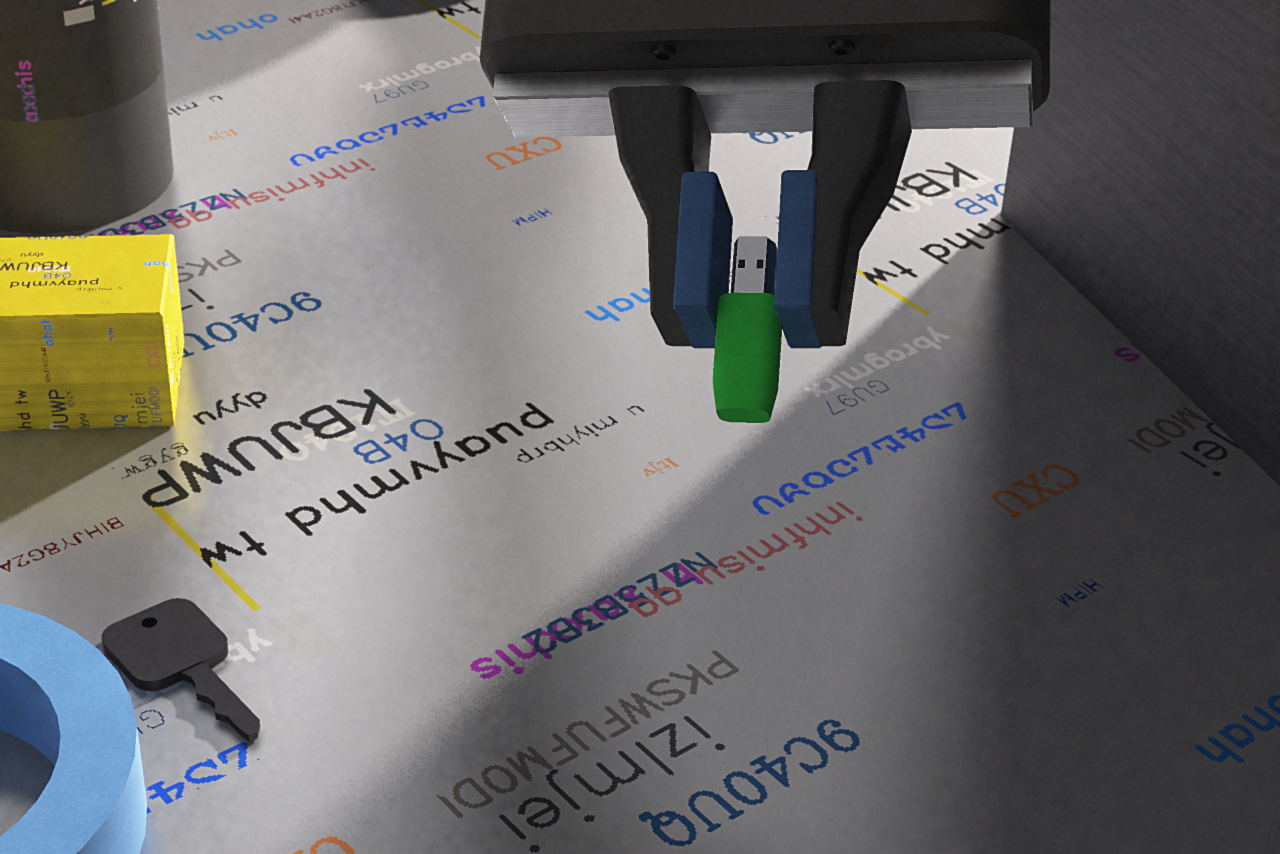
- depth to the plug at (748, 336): 0.406 m
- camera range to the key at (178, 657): 0.531 m
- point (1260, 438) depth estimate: 0.616 m
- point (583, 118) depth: 0.433 m
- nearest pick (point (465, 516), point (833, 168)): point (833, 168)
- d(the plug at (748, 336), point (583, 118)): 0.061 m
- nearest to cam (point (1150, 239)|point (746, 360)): point (746, 360)
